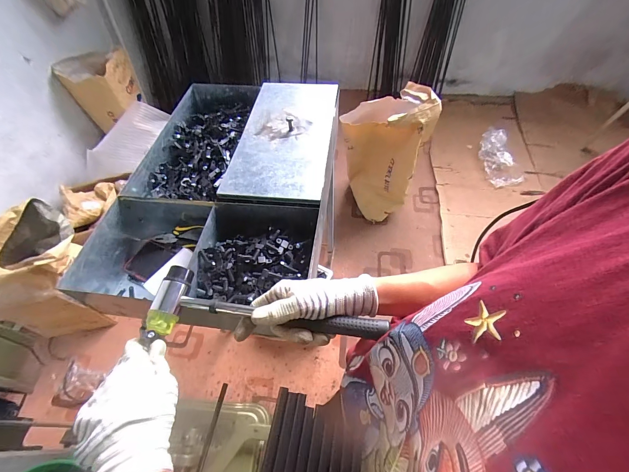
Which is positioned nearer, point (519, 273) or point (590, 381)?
point (590, 381)

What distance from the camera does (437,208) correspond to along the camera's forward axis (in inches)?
68.86

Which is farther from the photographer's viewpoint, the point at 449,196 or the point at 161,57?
the point at 161,57

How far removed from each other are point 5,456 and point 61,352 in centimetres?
108.5

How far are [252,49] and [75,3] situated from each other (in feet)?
4.022

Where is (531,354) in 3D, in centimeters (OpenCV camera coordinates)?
(12.0, 6.5, 16.2)

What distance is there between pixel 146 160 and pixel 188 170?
89 mm

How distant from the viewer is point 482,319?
7.68 inches

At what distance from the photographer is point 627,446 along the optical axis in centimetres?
11.2

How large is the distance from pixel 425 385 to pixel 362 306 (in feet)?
0.392

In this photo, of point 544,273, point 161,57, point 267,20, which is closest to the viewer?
point 544,273

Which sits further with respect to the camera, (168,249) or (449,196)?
(449,196)

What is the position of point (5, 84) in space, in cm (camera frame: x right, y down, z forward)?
(-136.5, -66.8, 129.1)

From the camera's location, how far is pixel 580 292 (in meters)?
0.158

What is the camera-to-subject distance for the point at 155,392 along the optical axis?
0.281 m

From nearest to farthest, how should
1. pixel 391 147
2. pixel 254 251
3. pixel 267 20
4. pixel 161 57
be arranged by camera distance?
pixel 254 251, pixel 391 147, pixel 161 57, pixel 267 20

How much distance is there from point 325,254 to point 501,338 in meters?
1.393

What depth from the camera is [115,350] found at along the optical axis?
4.444ft

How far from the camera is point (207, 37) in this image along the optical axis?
213.5 cm

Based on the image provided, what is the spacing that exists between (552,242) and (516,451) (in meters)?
0.132

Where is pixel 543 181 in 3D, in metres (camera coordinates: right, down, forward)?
(1.410, -0.333, 1.798)

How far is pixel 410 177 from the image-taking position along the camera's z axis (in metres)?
1.466

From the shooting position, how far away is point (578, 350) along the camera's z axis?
0.144 m
